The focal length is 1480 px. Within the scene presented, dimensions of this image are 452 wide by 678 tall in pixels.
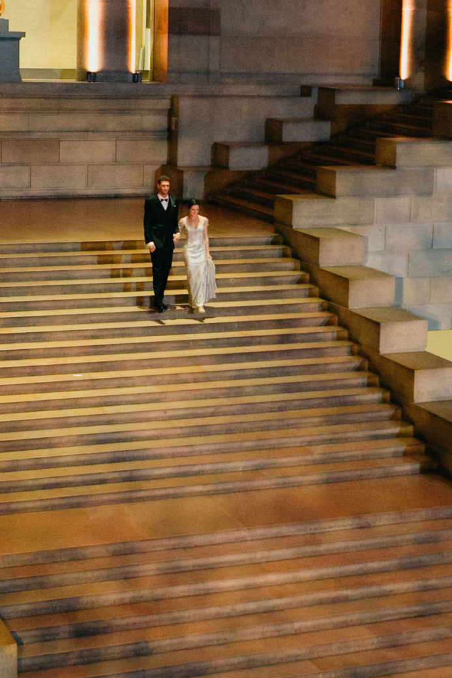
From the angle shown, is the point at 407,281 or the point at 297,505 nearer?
the point at 297,505

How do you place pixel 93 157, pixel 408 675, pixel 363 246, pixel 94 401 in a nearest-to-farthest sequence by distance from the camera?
pixel 408 675
pixel 94 401
pixel 363 246
pixel 93 157

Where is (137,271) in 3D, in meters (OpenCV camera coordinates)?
(-0.98, -0.76, 16.63)

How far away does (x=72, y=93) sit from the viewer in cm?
2059

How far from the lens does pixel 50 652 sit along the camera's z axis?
1116cm

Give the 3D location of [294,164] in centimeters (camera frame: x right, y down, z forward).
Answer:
(96, -244, 2065)

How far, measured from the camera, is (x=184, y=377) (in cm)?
1494

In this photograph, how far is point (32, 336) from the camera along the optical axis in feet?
49.8

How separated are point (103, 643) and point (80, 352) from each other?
14.4 feet

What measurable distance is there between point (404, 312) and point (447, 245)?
3.16 m

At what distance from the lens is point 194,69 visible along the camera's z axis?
21729 millimetres

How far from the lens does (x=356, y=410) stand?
14869 mm

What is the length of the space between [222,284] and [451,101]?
4.76 m

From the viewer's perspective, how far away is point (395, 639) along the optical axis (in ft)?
38.8

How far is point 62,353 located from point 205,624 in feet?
13.8

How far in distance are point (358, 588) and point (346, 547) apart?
51 centimetres

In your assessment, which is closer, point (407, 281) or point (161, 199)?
point (161, 199)

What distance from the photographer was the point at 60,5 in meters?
25.1

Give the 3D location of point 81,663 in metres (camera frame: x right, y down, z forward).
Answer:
(-1.08, 2.42, 11.20)

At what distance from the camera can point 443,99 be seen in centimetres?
2091

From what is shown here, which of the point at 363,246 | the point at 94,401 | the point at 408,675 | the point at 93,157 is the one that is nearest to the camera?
the point at 408,675

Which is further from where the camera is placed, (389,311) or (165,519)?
(389,311)

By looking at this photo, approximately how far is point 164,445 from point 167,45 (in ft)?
30.4
